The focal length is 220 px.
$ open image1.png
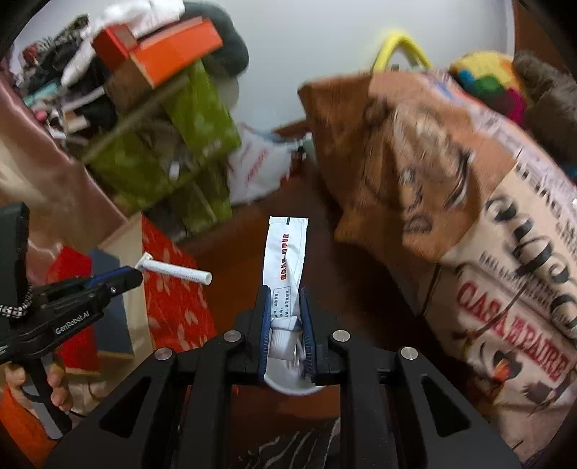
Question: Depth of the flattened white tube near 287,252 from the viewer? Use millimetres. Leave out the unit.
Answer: 143

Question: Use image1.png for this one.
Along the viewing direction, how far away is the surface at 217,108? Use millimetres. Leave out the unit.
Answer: 493

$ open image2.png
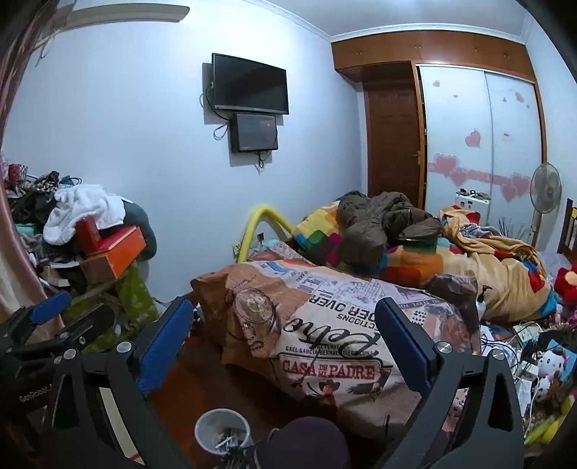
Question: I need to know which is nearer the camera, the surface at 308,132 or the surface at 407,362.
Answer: surface at 407,362

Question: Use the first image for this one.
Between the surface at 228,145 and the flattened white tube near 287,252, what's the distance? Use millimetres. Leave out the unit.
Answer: 526

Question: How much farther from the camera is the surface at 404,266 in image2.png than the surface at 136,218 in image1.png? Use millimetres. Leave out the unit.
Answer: 216

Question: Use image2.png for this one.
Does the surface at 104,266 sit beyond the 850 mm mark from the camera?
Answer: nope

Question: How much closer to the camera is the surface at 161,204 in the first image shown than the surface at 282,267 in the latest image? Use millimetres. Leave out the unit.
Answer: 164

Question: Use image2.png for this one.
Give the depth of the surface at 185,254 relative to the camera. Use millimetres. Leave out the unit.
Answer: 1387

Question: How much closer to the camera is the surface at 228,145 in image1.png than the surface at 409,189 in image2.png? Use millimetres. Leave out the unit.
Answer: 2079

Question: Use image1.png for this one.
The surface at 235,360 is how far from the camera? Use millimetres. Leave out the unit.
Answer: 67

